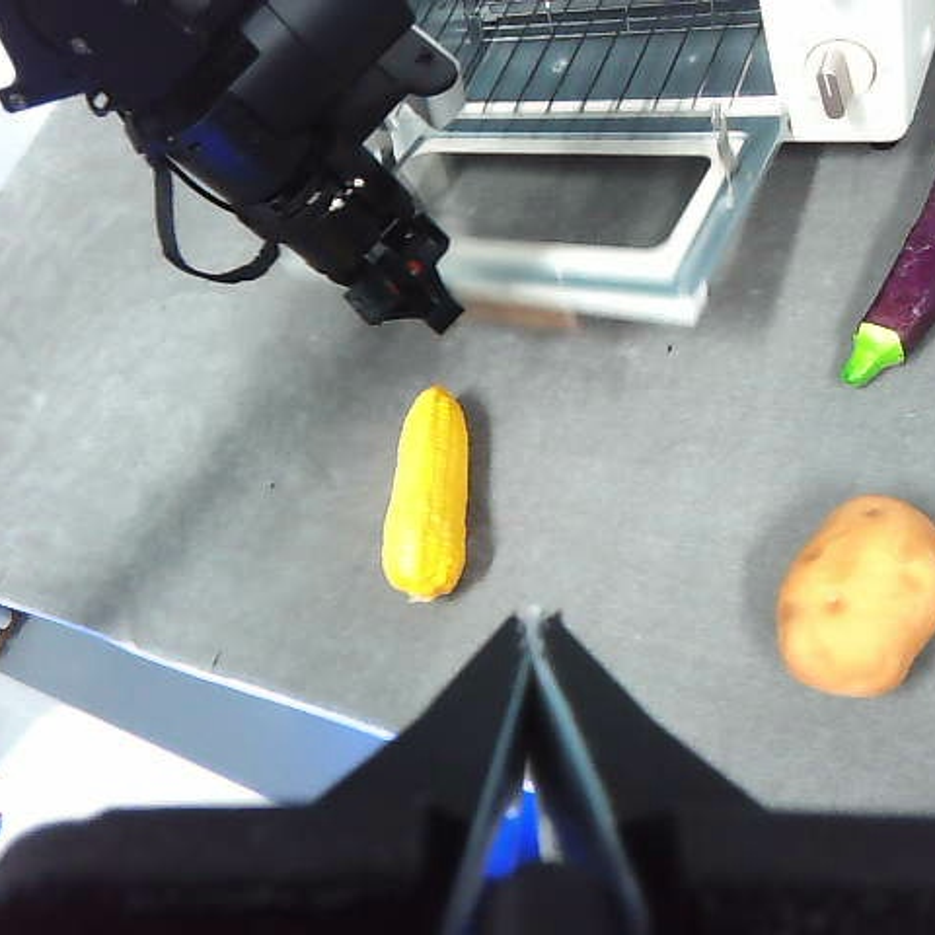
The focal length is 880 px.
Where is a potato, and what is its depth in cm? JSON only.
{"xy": [865, 593], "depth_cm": 36.4}
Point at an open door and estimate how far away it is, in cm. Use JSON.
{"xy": [565, 205], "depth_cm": 60.8}
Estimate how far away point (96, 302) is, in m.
0.755
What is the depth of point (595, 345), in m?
0.544
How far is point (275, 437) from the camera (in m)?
0.607
